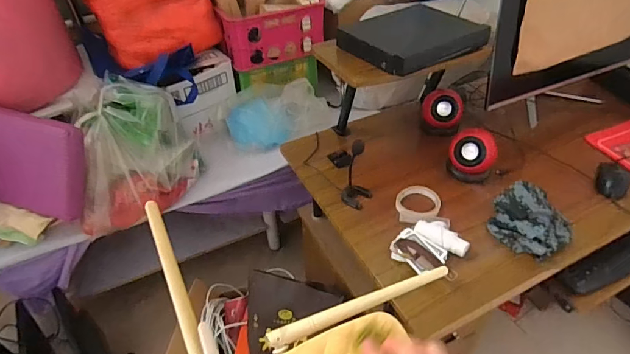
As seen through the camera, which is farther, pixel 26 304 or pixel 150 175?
pixel 26 304

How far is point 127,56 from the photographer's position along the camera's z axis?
1219 millimetres

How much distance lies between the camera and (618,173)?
881mm

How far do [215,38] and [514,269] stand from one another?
108.3 cm

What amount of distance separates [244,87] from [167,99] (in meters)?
0.304

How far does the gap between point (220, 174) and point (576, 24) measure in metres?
1.062

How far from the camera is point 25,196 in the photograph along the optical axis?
1.035 metres

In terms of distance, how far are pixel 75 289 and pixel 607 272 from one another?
1.574m

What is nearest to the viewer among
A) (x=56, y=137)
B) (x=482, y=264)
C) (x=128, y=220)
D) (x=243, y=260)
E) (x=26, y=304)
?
(x=482, y=264)

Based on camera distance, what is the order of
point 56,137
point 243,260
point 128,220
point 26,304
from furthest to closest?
point 243,260 → point 26,304 → point 128,220 → point 56,137

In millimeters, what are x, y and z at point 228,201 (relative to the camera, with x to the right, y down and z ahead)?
(-281, 79, 1334)

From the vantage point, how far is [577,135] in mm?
1049

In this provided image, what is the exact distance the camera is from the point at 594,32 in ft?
3.432

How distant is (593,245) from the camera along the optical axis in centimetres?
81.9

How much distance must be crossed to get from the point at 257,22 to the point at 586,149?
0.976 m

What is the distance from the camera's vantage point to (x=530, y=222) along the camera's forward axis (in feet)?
2.504

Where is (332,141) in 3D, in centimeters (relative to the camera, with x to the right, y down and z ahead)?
(4.7, -9.4, 107.4)

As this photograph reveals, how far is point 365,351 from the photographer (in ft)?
1.157

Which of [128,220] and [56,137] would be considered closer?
[56,137]

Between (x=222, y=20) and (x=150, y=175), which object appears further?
(x=222, y=20)

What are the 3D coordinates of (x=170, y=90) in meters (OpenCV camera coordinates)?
(-0.431, -0.260, 1.222)

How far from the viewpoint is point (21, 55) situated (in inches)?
41.54

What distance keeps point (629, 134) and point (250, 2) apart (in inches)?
44.48
